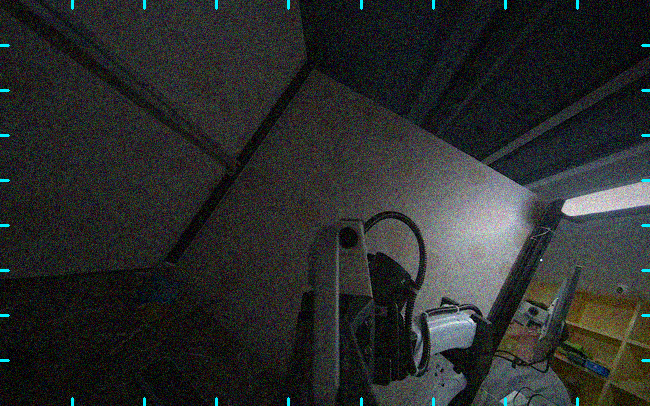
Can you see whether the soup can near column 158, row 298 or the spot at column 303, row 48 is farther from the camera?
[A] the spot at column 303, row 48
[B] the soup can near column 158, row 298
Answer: A
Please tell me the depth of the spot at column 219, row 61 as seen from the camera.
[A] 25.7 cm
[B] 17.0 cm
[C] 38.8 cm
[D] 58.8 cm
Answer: D
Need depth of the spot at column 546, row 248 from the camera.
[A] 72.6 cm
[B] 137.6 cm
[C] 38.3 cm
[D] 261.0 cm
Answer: A
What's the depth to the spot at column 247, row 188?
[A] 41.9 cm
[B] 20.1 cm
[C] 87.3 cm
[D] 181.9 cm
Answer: C
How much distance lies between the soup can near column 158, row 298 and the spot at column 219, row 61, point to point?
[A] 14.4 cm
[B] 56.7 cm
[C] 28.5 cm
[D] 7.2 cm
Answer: B
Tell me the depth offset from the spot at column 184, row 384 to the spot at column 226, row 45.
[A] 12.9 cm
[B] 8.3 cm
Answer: A
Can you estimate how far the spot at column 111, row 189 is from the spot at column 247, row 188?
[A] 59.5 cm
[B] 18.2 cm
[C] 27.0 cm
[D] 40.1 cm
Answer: D
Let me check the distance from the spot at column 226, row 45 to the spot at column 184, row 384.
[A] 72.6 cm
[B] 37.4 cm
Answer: A
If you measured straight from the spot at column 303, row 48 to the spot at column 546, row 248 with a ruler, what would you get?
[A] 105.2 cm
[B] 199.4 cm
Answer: A
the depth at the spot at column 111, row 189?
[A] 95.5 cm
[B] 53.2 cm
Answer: B
